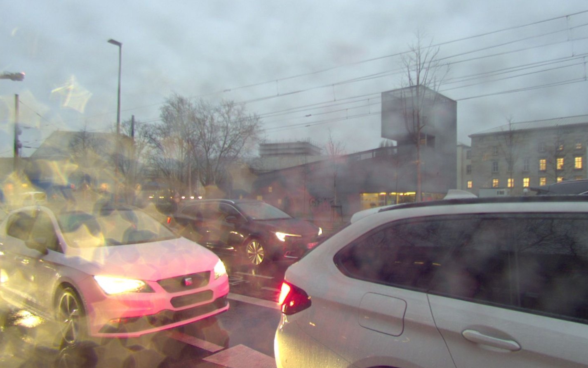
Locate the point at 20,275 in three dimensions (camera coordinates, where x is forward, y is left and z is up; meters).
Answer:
(5.39, 3.55, -1.16)

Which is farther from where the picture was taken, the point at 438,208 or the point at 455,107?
the point at 455,107

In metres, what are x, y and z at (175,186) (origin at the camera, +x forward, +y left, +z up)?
(61.38, 17.55, -0.34)

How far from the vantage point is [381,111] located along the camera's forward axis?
4542cm

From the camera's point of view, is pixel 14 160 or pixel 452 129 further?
pixel 452 129

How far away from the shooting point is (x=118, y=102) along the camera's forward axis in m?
19.9

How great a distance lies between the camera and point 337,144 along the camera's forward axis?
26.1 meters

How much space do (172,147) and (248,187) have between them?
1447 centimetres

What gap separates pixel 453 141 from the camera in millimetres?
48181

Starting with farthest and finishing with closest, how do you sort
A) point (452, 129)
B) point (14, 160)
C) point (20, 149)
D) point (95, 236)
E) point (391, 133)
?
point (452, 129)
point (391, 133)
point (20, 149)
point (14, 160)
point (95, 236)

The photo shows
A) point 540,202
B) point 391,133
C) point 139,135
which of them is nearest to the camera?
point 540,202

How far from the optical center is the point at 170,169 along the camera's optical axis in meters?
74.1

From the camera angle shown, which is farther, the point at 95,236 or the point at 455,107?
the point at 455,107

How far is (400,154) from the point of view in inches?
1717

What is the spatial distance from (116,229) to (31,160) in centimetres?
2983

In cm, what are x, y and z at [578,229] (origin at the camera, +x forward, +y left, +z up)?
(170, -120, -19)

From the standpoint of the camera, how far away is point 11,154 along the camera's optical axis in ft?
99.2

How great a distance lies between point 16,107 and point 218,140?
4047 centimetres

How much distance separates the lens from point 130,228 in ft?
20.6

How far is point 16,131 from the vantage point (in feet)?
111

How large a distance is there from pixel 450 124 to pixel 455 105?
2.96 m

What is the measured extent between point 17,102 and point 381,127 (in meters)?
34.2

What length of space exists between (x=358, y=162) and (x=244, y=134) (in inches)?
1346
